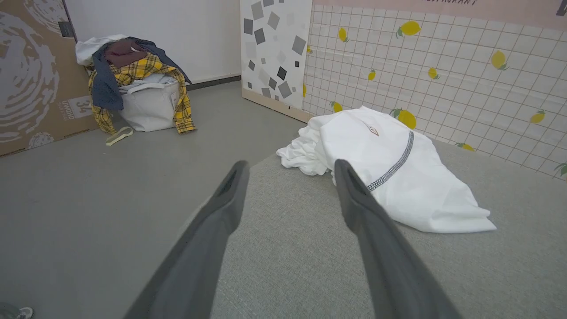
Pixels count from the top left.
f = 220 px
Prompt: Can you tell how far point <269, 217> is from the camera? A rough figure will do.
Response: In this image, the depth of point <269, 217> is roughly 28 centimetres.

Prompt: Point <384, 68> and point <488, 13>: which one is nearer to the camera?
Response: Between point <384, 68> and point <488, 13>, the lens is nearest to point <488, 13>.

Prompt: Give me the range from the camera to point <111, 303>. A rough figure will do.
Response: Point <111, 303> is at a depth of 49 centimetres.

